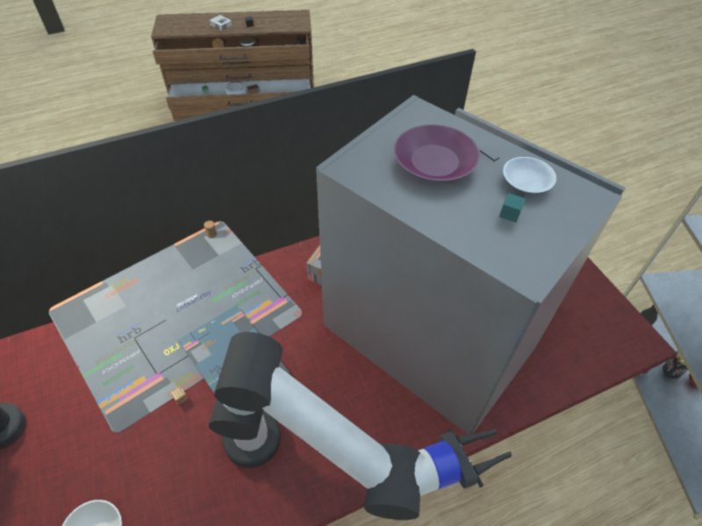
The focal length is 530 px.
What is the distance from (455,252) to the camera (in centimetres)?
84.1

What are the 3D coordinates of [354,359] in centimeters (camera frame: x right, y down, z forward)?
(1.0, 23.8, 131.0)

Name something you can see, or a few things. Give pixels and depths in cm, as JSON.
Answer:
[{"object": "plate", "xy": [436, 152], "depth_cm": 98.4}, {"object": "block", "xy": [512, 207], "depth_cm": 86.2}, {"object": "bowl", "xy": [529, 174], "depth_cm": 94.9}]

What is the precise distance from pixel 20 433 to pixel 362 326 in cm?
78.9

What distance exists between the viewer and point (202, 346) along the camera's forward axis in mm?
1310

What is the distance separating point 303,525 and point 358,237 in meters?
0.59

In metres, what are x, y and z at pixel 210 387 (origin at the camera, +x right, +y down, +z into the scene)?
(-0.331, 0.294, 1.257)

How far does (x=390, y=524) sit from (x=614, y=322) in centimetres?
96.1

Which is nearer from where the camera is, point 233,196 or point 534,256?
point 534,256

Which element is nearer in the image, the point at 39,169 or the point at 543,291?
the point at 543,291

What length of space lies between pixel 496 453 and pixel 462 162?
51.11 inches

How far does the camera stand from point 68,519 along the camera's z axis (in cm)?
105.1

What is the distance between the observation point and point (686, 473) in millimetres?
1838

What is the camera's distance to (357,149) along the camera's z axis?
99.1cm

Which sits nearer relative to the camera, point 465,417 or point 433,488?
point 433,488

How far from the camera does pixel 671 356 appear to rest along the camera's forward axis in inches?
52.36

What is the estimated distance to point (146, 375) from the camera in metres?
1.27

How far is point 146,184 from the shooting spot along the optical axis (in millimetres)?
1564
